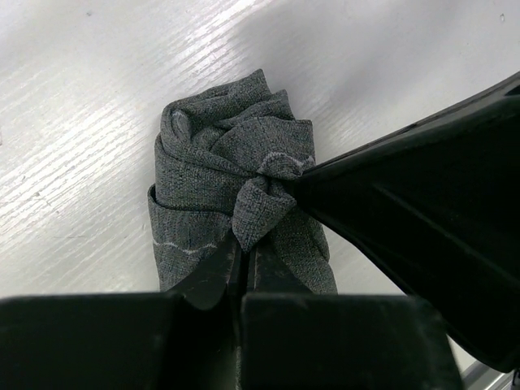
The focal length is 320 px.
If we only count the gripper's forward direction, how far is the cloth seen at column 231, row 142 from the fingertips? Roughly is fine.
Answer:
Approximately 2 centimeters.
